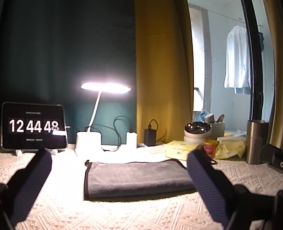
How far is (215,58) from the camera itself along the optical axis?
8.020 feet

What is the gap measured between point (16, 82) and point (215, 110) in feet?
8.466

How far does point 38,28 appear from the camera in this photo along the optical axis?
22.21 inches

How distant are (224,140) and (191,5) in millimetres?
2516

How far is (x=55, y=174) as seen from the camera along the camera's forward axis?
413 millimetres

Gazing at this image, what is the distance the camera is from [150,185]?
15.04 inches

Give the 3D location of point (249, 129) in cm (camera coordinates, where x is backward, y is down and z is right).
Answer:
(-54.8, 5.5, 38.6)

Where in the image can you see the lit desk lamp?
(106, 89)

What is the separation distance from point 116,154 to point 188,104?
0.395 metres

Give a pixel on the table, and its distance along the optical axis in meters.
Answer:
(107, 222), 0.266 meters

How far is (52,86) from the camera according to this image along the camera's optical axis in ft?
2.076

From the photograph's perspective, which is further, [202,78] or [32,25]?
[202,78]

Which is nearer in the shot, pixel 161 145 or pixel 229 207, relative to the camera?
pixel 229 207

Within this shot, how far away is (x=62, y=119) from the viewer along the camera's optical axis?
2.078 feet

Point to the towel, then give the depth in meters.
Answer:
[136, 178], 0.449 meters

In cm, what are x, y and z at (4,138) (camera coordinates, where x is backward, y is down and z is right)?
(-46.6, 8.9, -45.5)

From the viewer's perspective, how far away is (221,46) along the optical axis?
230.7cm

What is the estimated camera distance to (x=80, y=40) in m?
0.628

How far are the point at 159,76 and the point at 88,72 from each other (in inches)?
11.57

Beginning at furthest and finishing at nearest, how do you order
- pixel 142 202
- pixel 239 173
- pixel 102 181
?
pixel 239 173 > pixel 102 181 > pixel 142 202

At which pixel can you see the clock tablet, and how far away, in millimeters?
[33, 126], 551 millimeters
